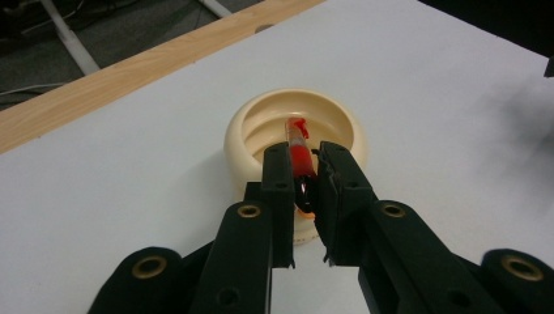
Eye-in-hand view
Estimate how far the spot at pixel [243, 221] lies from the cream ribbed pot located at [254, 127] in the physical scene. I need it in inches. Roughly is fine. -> 7 in
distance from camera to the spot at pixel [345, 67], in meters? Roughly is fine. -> 0.40 m
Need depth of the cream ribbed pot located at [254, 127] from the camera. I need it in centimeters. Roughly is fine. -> 23 cm
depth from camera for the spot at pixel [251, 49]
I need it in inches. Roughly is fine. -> 16 in
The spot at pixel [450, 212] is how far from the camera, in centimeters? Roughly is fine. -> 28 cm
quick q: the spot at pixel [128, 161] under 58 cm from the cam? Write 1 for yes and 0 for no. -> 1
